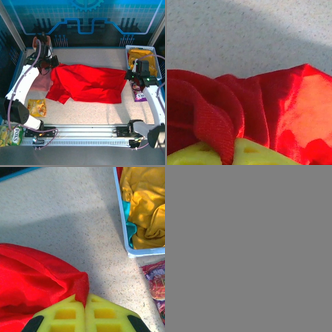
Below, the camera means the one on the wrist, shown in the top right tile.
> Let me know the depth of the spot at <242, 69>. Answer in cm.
36.7
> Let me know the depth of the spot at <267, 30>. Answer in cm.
39.8
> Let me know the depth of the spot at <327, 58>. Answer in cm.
46.5
